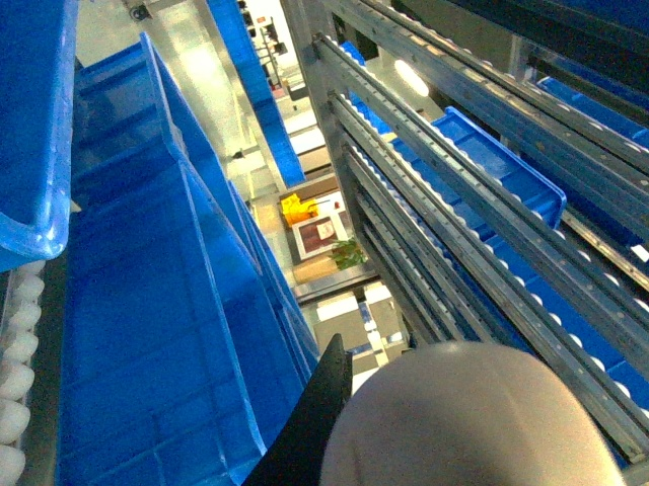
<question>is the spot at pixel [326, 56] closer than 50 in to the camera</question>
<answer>Yes</answer>
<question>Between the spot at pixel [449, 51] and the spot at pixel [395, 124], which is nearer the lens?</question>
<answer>The spot at pixel [449, 51]</answer>
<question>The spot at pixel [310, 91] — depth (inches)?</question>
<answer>Roughly 37.6 in</answer>
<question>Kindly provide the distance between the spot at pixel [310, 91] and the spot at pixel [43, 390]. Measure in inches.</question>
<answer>Roughly 31.7 in</answer>
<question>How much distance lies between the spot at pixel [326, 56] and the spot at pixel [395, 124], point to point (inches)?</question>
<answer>Roughly 12.2 in</answer>
